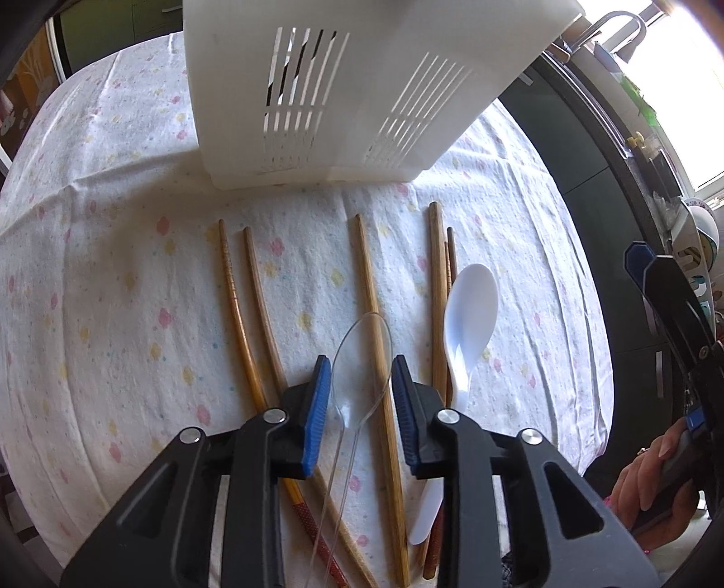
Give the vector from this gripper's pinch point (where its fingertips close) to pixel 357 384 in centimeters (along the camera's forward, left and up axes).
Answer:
(0.2, 0.1, -0.9)

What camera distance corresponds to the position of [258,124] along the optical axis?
0.307ft

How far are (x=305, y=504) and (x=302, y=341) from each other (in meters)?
0.08

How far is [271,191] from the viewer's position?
0.461 ft

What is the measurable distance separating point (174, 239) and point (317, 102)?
9.6 centimetres

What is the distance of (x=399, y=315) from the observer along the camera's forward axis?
149 mm

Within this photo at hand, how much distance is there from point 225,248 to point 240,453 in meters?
0.10

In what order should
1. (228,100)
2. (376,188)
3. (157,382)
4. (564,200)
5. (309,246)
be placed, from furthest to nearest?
(564,200), (376,188), (309,246), (157,382), (228,100)

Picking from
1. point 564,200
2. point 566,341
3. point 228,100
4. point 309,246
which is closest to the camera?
point 228,100

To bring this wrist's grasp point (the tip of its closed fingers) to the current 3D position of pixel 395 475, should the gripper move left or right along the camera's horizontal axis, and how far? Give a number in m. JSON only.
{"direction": "right", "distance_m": 0.019}

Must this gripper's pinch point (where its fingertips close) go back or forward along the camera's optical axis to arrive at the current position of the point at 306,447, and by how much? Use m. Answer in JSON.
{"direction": "back", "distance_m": 0.061}

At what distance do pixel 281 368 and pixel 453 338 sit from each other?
89 mm

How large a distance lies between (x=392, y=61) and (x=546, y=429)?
0.26m

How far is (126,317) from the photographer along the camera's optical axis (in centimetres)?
10.2

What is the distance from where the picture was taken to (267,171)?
0.417 ft

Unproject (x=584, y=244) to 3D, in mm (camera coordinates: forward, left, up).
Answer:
(461, -499, 115)

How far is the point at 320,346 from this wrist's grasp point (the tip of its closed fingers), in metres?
0.02

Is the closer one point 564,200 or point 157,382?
point 157,382

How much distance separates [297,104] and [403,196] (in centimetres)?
9.7

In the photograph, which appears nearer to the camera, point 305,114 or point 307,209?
point 305,114

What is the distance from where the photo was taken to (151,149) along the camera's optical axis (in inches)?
4.80

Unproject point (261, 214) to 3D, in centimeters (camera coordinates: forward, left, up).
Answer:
(13.7, 5.2, 4.4)

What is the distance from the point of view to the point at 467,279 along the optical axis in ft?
0.47

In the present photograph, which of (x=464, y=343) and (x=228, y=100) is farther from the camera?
(x=464, y=343)

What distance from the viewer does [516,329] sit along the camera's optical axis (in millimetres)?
177

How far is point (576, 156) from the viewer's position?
0.39m

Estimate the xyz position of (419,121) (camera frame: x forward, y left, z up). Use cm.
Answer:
(11.2, -2.9, 8.4)
